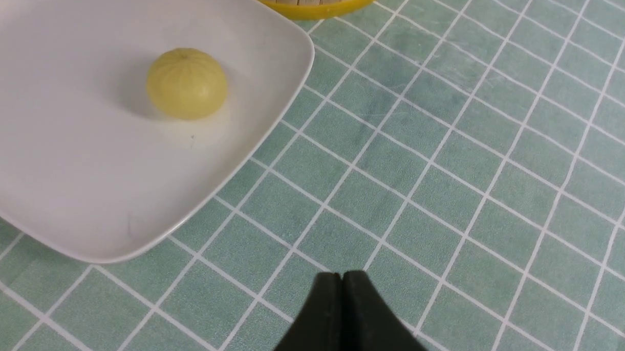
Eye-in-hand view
The camera sees point [598, 284] at a depth of 31.8cm.
A string stretched from point [528, 60] to point [542, 180] would measure 12.4cm.
Out of point [528, 60] and point [542, 180], closest to the camera is point [542, 180].
As far as I can tell, point [25, 301] is 28.7cm from the camera.
The picture puts point [353, 160] at a depth of 35.2cm.
Point [467, 279] is at a depth of 31.4cm.
